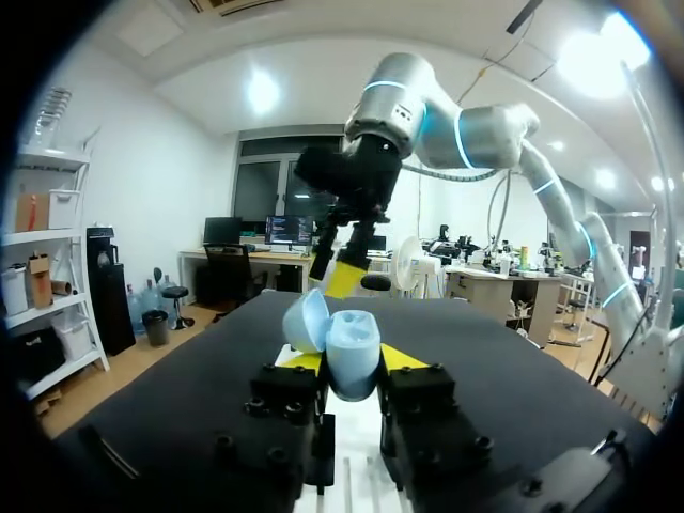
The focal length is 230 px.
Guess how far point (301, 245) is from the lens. ~2412 mm.
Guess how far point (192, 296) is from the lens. ~2294 mm.
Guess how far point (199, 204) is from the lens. ~2314 mm.
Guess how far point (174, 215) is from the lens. ~1905 mm.
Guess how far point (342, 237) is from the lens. ~2827 mm.
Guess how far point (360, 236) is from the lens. ~211 mm.
